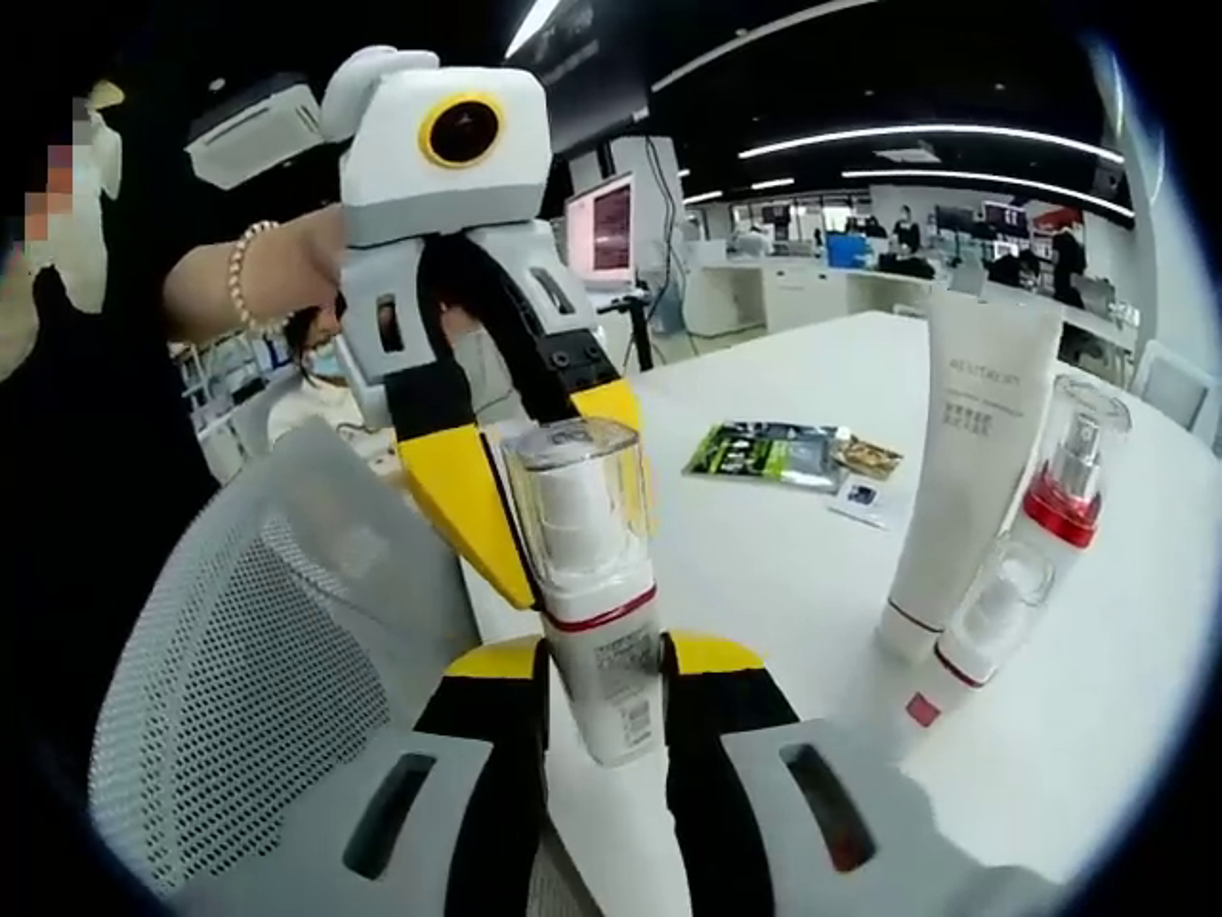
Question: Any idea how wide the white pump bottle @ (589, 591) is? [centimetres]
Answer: 2.8 centimetres.

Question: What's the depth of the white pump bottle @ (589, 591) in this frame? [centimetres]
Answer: 8.8 centimetres.

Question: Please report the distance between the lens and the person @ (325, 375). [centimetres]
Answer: 72.8 centimetres.

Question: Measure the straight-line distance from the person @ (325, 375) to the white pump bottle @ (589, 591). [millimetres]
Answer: 915 millimetres.

